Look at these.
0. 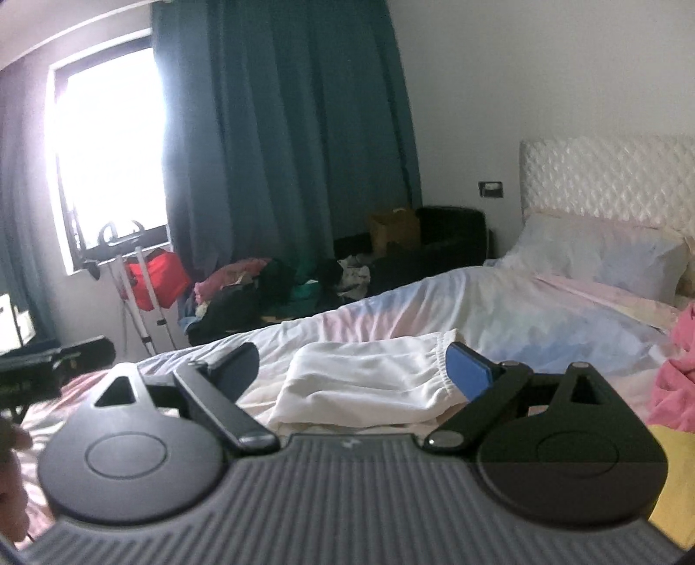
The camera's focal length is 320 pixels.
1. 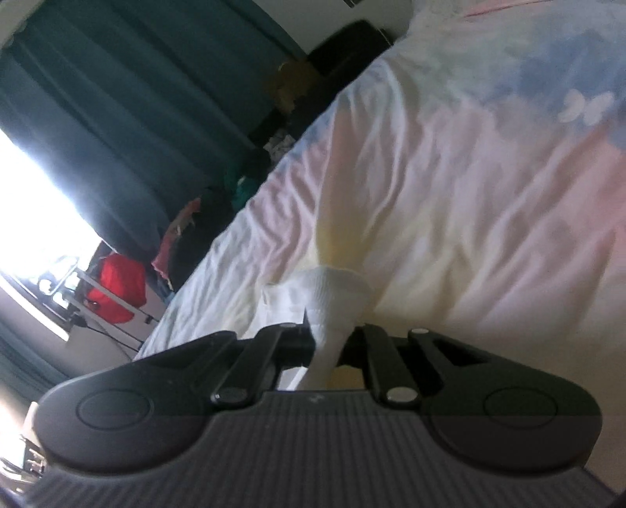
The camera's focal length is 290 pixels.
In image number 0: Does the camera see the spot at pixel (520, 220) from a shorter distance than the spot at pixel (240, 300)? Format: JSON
{"estimate": false}

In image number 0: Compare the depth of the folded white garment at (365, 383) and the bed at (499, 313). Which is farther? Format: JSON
{"estimate": "bed"}

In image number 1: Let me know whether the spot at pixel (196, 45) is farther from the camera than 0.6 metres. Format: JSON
{"estimate": true}

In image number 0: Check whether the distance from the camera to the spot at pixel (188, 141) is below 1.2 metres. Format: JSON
{"estimate": false}

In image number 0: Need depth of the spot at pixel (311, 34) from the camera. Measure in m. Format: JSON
{"estimate_m": 1.75}

